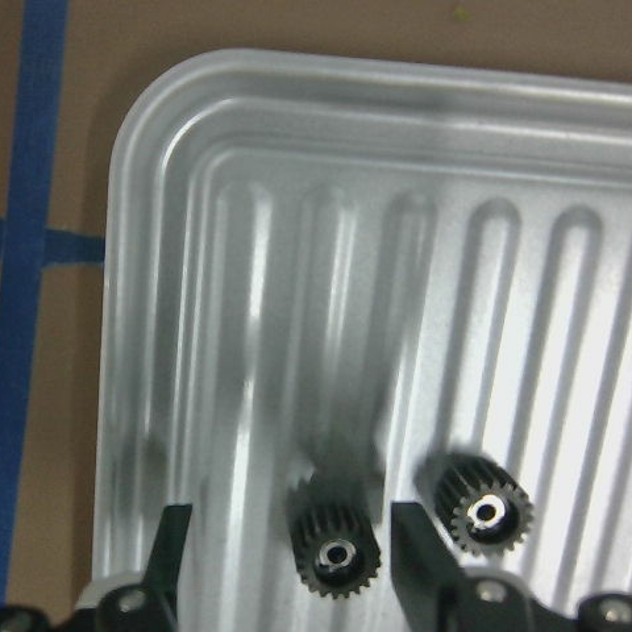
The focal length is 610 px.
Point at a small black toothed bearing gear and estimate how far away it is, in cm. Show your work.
Position in the image: (336, 547)
Endpoints: (294, 558), (376, 541)
Size in the image = √((376 − 294)² + (558 − 541)²) = 84 px
Physical size ≈ 2.1 cm
Distance from the camera = focal length × physical size ÷ size in the image = 610 × 2.1 ÷ 84 = 15.2 cm
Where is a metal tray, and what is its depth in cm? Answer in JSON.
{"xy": [377, 263], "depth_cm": 14.9}
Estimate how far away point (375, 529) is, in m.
0.163
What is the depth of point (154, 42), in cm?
14.0
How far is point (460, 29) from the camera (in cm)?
14.0
